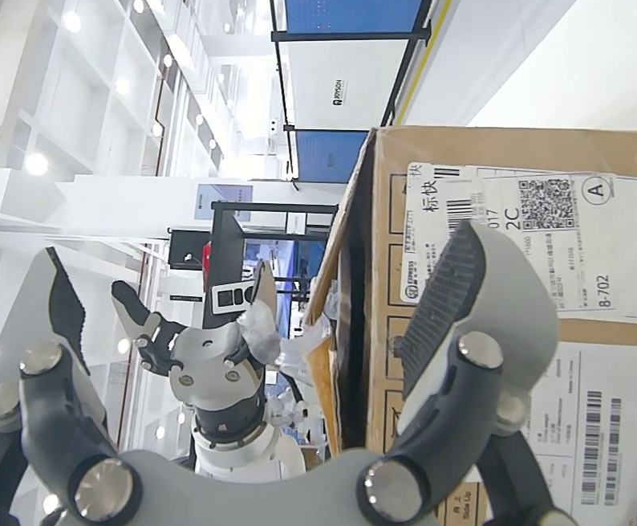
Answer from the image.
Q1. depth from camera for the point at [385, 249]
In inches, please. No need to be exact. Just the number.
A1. 8

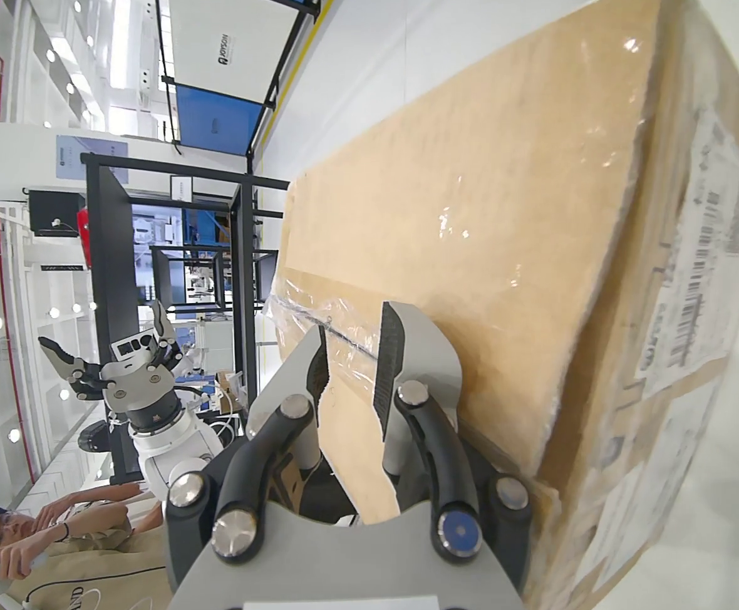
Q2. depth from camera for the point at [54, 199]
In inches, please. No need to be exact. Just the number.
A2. 101

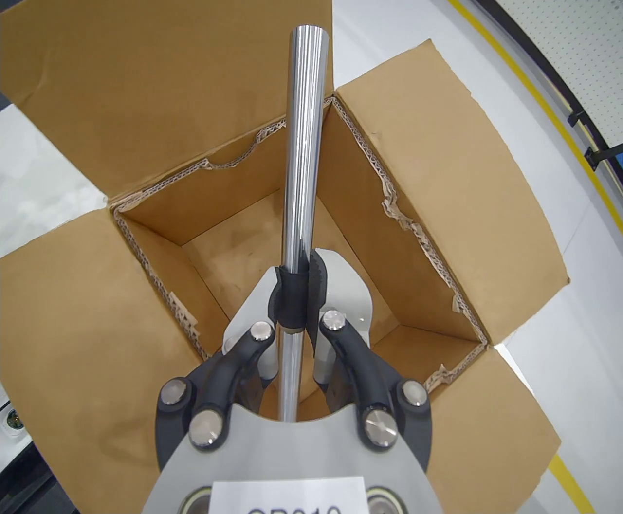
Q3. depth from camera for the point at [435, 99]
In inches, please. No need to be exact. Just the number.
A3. 9

